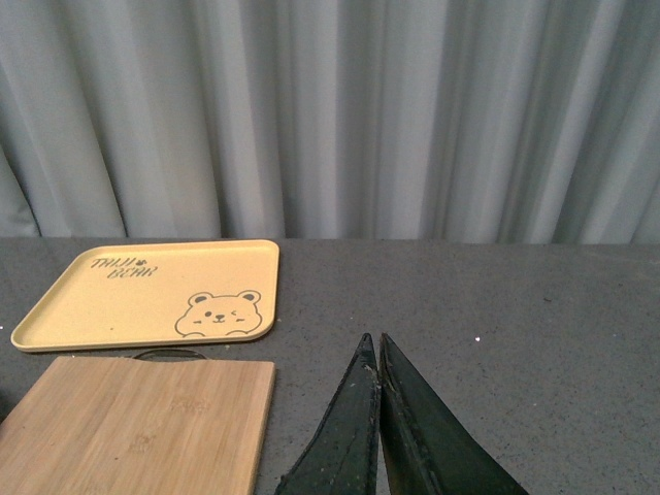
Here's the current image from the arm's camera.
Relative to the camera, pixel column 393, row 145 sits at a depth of 651 mm.
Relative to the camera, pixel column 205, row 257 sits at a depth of 651 mm.
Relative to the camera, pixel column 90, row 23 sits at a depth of 541 mm.
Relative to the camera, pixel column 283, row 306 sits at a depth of 544 mm.
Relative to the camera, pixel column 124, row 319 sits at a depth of 520 mm.
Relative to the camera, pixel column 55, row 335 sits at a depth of 495 mm.
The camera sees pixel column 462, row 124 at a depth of 642 mm.
